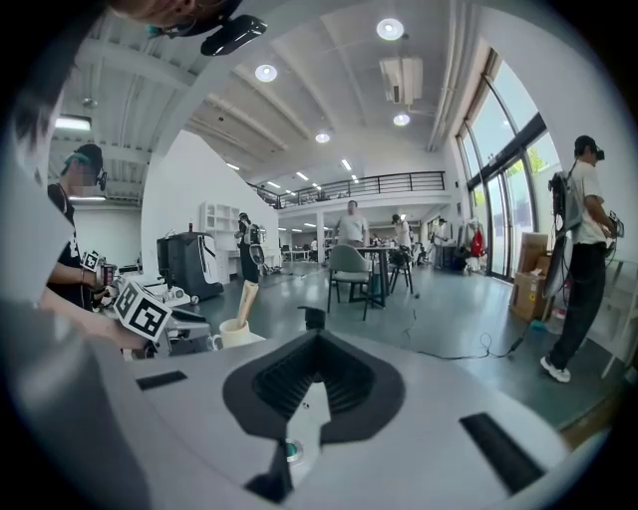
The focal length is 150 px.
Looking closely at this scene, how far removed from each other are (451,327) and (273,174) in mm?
9508

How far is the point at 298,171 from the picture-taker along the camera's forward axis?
7.887m

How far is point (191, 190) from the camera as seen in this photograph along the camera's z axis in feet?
8.137

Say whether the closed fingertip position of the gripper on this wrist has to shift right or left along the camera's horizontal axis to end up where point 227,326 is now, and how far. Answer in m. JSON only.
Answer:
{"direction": "left", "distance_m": 0.279}

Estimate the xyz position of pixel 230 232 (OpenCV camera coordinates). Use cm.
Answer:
(-227.3, -56.3, 339.6)

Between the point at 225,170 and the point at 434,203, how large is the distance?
709.2 cm

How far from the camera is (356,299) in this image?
2.016 meters

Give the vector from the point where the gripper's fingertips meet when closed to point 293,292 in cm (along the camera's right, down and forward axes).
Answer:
(-50.1, 61.8, 252.2)

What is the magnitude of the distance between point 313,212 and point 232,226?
13.624ft

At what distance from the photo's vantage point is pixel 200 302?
1.885 meters

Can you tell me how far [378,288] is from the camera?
218.9 cm

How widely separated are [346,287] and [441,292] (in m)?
1.680

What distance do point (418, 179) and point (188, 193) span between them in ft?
24.575

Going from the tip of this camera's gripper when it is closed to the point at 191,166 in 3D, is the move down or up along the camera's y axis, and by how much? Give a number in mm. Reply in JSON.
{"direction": "up", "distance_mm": 1983}

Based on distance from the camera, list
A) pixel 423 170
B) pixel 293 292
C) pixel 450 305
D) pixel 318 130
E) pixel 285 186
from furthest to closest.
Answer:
pixel 285 186 > pixel 318 130 > pixel 423 170 > pixel 293 292 > pixel 450 305

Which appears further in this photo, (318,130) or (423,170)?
(318,130)

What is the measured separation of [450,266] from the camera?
4.307m

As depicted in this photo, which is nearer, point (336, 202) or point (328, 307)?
point (328, 307)

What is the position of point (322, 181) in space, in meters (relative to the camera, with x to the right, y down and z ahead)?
(0.035, -4.305, 8.290)

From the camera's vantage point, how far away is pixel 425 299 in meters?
1.903

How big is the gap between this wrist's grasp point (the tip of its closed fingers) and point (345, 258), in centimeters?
139.3

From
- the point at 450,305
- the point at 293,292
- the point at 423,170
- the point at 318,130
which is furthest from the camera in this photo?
the point at 318,130

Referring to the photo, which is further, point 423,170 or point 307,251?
point 307,251

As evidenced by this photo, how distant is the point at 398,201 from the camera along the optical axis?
17.825 ft

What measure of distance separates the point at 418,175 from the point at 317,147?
4.911 meters

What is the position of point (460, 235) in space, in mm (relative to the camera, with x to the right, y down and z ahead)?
(3966, -562, 3401)

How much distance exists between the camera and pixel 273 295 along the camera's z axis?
244.7 centimetres
